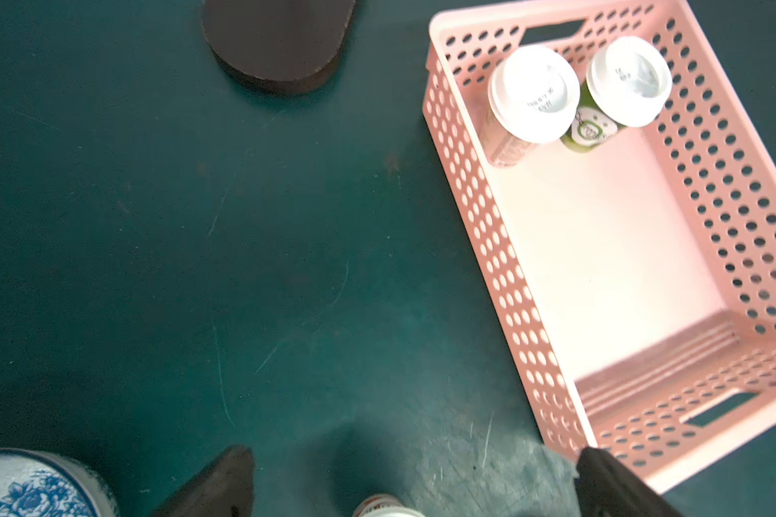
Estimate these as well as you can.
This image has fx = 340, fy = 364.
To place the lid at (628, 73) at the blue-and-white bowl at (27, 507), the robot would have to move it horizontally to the left in the image.
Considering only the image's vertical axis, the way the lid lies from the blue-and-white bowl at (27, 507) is up.
